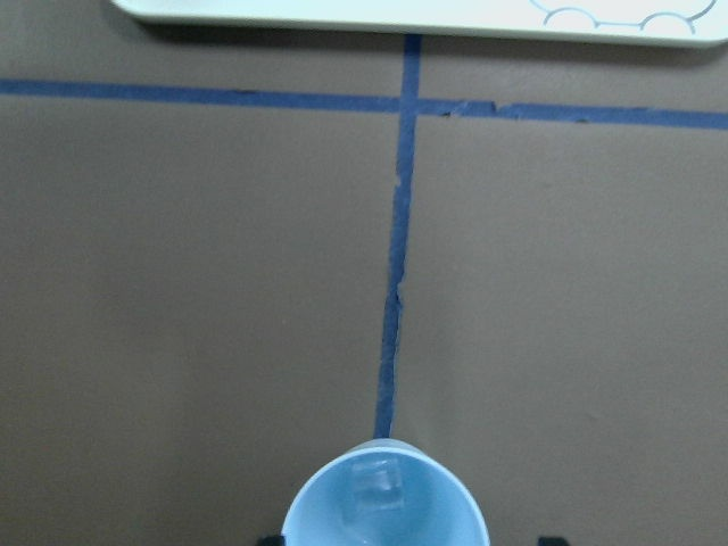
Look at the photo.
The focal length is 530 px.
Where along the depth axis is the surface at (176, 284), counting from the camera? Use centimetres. Looks like 32.6 centimetres.
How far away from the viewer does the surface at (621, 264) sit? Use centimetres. Close to 31.8 centimetres.
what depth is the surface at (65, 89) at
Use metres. Its depth is about 0.344 metres.
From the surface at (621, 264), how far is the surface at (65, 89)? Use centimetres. It comes to 37.1 centimetres.
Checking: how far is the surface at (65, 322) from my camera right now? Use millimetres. Approximately 325 millimetres.
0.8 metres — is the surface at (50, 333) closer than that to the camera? Yes
